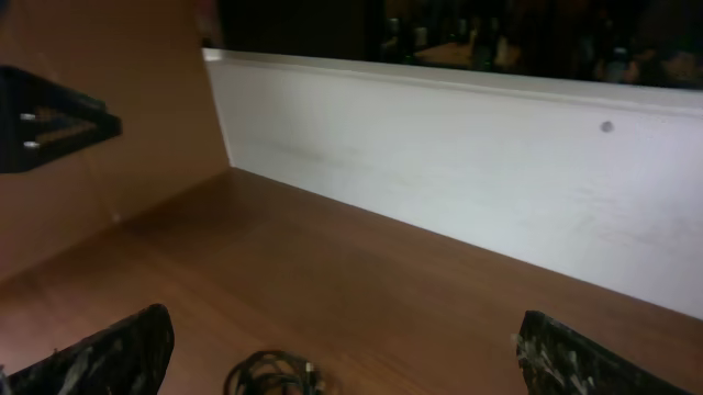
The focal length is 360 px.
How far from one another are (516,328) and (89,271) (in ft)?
3.076

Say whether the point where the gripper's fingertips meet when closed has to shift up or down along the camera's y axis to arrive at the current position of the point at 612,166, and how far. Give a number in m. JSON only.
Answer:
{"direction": "up", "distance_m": 0.089}

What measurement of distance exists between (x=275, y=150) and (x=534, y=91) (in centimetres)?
74.5

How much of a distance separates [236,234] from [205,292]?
0.207 m

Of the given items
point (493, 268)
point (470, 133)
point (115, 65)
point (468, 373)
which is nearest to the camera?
point (468, 373)

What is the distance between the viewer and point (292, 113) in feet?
3.310

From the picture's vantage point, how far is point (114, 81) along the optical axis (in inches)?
35.71

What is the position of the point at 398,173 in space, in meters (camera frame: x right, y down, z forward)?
(0.126, -0.057, 0.903)

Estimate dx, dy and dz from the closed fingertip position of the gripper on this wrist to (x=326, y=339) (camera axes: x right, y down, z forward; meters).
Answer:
(-0.039, 0.228, 0.557)

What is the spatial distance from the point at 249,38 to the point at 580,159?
92.0cm

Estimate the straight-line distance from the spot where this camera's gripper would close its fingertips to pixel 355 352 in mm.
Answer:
583

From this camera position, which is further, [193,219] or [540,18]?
[193,219]

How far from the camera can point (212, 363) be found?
24.20 inches

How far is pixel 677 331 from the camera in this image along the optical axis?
642 mm

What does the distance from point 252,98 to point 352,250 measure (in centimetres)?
56.2

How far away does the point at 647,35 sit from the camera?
0.573m

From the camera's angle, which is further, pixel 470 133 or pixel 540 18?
pixel 470 133

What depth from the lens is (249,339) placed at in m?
0.657

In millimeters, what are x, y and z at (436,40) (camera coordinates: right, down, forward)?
(189, -336, 762)

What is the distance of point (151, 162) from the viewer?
40.81 inches

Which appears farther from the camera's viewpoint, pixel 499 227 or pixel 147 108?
pixel 147 108

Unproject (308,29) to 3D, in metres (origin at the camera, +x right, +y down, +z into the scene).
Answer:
(-0.106, -0.440, 0.932)

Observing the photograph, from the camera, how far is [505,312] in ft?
2.269

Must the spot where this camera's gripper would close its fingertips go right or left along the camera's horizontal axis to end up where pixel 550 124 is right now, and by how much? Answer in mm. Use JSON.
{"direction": "right", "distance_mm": 376}

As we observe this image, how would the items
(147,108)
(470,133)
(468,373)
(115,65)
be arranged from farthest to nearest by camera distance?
(147,108) > (115,65) > (470,133) > (468,373)

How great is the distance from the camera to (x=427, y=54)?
78.6 cm

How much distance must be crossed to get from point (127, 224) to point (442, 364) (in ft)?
2.923
